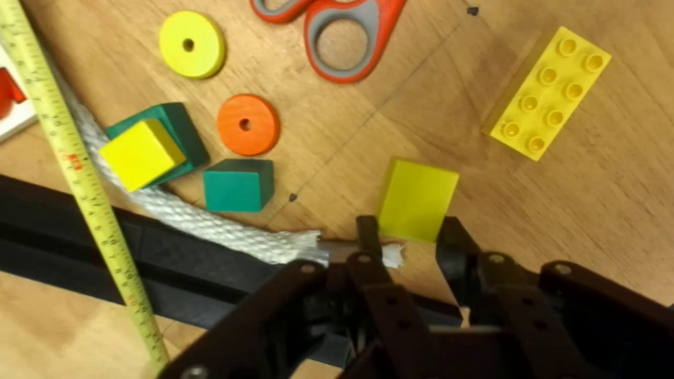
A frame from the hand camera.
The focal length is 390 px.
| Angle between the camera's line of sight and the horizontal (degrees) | 74 |
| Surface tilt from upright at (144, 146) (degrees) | 89 |
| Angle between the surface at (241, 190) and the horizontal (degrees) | 0 |
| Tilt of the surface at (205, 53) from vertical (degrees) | 90 |
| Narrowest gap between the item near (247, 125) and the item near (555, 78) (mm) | 120 |
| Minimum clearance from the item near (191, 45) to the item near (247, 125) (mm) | 17 |
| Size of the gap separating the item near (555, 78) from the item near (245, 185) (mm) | 126 |
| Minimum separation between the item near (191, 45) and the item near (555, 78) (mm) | 155 |
